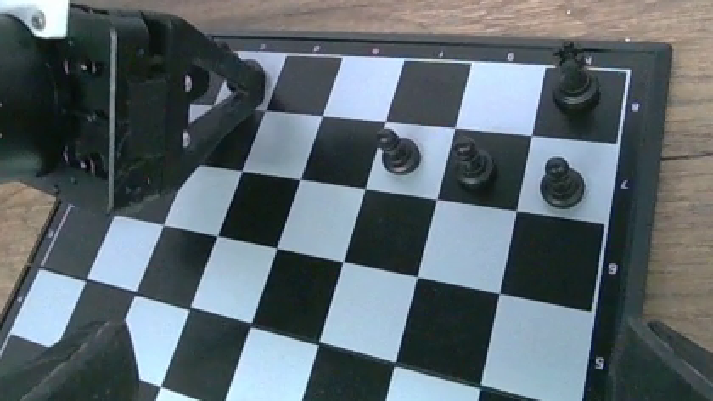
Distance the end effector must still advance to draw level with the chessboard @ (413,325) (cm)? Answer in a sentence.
In the gripper's forward direction, the gap from the tips to the chessboard @ (413,325) measures 11.7cm.

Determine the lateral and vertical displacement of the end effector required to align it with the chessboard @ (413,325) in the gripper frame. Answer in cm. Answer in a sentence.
To line the gripper up with the chessboard @ (413,325) in its own frame, it should move 1.5cm right and 9.7cm down.

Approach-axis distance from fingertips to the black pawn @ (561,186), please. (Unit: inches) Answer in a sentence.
The approach-axis offset between the TCP and the black pawn @ (561,186) is 5.2in.

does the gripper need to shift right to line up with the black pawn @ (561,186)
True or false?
true

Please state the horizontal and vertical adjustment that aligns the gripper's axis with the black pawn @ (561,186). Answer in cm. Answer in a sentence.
To line the gripper up with the black pawn @ (561,186) in its own frame, it should move 6.6cm right and 4.7cm down.

